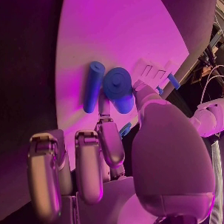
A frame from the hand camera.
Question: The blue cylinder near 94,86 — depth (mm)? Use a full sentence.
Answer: From the viewpoint of this photo, the blue cylinder near 94,86 is 89 mm away.

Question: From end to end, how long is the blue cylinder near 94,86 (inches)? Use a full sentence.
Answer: The longest measurement of the blue cylinder near 94,86 is around 2.0 in.

